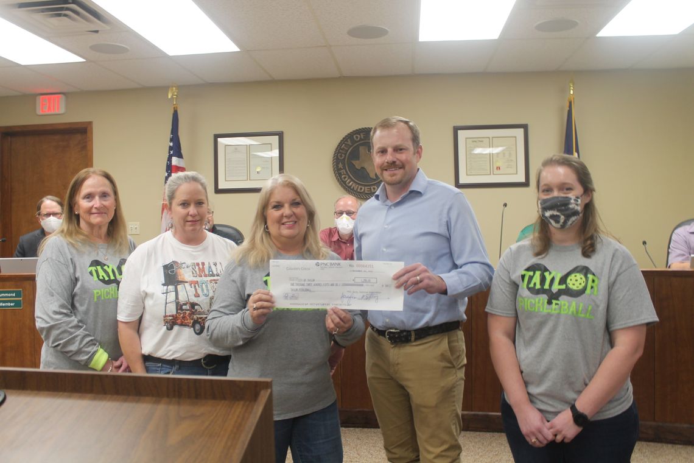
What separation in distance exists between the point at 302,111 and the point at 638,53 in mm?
2993

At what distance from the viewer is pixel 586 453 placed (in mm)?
1359

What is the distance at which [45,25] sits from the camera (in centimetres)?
341

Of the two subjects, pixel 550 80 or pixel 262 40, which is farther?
pixel 550 80

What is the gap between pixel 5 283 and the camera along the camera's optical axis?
289 centimetres

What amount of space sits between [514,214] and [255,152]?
2583 mm

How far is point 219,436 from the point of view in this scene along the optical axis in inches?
30.5

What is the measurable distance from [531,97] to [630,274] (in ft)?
11.9

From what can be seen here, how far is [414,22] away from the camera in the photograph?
3.42 m

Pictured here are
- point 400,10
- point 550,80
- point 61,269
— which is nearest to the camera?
point 61,269

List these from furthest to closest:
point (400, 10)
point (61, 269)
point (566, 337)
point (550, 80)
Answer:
point (550, 80) > point (400, 10) > point (61, 269) > point (566, 337)

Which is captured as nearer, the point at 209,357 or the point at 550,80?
the point at 209,357

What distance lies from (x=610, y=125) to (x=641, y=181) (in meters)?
0.59

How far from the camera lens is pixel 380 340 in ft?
5.53

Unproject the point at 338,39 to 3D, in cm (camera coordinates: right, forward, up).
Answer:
(-7, 372, 147)

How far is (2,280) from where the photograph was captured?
289 centimetres

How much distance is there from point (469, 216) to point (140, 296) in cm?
113

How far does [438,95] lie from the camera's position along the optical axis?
15.2ft

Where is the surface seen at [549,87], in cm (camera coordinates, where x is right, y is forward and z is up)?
(190, 453, 135)

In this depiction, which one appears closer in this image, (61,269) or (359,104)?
(61,269)

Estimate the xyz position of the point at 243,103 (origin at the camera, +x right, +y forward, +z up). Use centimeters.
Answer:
(-103, 483, 128)

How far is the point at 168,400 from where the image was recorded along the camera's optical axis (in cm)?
88

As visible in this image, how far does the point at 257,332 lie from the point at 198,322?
26cm
